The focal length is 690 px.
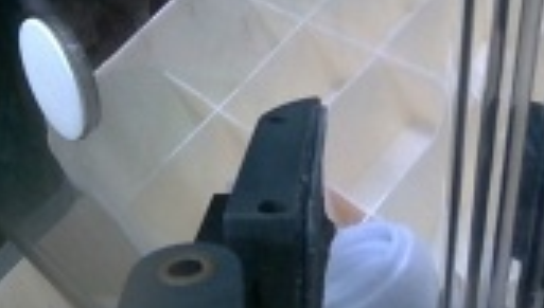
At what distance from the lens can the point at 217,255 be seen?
0.07 metres

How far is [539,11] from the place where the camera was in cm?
6.8

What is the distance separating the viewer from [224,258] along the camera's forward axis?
0.07 m

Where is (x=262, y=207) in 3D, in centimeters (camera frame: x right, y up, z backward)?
(-0.1, -0.6, -7.8)

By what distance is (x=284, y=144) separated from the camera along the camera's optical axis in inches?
3.53

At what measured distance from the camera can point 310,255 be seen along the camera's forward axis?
0.251ft

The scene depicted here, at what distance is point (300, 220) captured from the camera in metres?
0.08

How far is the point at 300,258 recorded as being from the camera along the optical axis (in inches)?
2.95

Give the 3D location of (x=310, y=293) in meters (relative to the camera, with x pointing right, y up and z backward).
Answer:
(0.004, -0.015, -0.077)

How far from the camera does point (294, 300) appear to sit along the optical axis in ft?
0.25

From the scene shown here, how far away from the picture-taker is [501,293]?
0.08 metres
